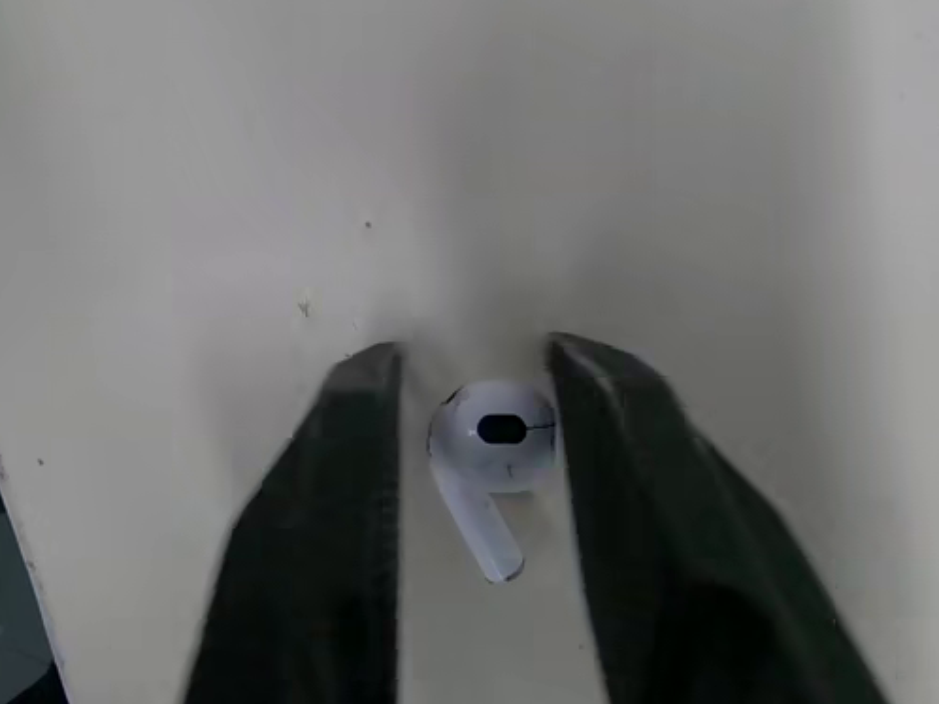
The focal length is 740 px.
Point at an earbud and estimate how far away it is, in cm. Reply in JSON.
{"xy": [493, 448], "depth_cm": 10.6}
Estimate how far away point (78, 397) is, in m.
0.115
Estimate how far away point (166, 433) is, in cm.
11.6
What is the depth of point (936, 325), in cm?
10.5
